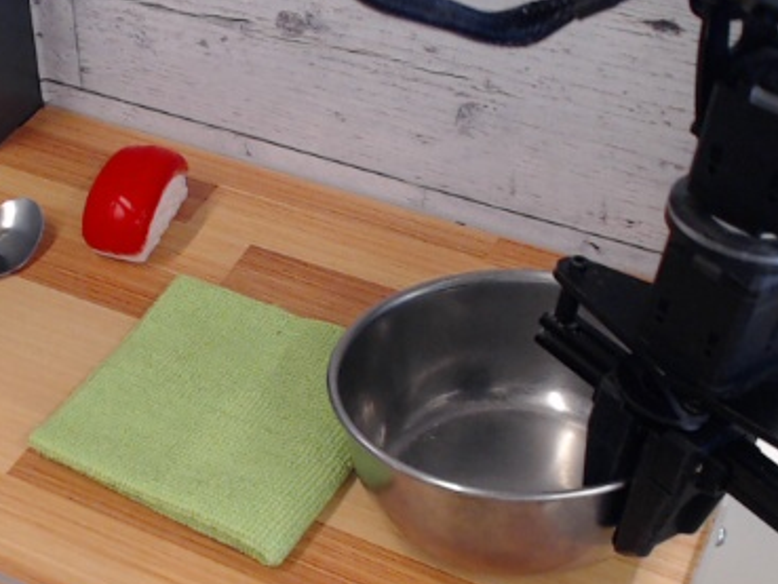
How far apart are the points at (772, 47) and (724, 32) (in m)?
0.028
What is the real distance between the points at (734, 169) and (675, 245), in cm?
2.8
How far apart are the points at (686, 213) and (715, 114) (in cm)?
2.5
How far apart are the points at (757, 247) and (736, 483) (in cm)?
7.0
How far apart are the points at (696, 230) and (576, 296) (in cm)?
7.0
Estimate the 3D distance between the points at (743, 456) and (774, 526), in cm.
2.0
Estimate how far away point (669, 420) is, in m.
0.350
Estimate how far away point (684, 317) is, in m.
0.325
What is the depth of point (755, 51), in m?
0.308
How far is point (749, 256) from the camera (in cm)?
29.6
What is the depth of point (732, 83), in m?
0.289
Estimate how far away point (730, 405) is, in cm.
32.4
